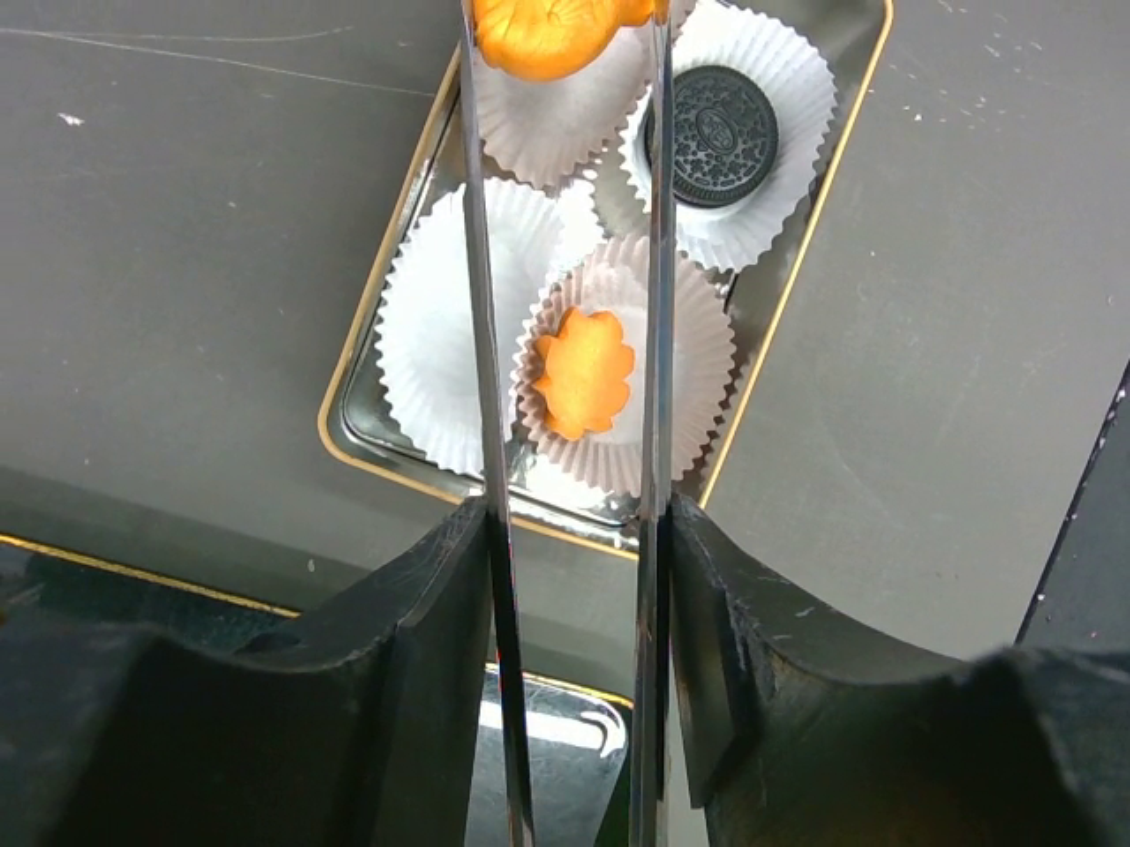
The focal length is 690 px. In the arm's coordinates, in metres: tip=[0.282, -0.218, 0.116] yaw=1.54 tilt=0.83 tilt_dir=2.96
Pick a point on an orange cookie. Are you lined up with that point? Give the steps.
Orange cookie: pixel (539, 32)
Going straight down, the gripper lands at: (542, 468)
Gap right in the picture ~ -0.005 m
Gap up in the picture ~ 0.117 m
Picture right, in the arm's axes = (cos(yaw), sin(yaw)) = (cos(1.54), sin(1.54)) = (0.031, 1.000)
Picture up, in the arm's axes = (-sin(yaw), cos(yaw)) = (-1.000, 0.031)
Move = gap right * picture right + gap up * picture up = -0.005 * (0.031, 1.000) + 0.117 * (-1.000, 0.031) = (-0.117, -0.001) m
Goal = tip + move = (0.282, -0.218) + (-0.117, -0.001) = (0.165, -0.219) m
Distance to move = sqrt((-0.117)**2 + (-0.001)**2) = 0.117 m
Lined up (within 0.02 m)? 0.117 >= 0.02, so no
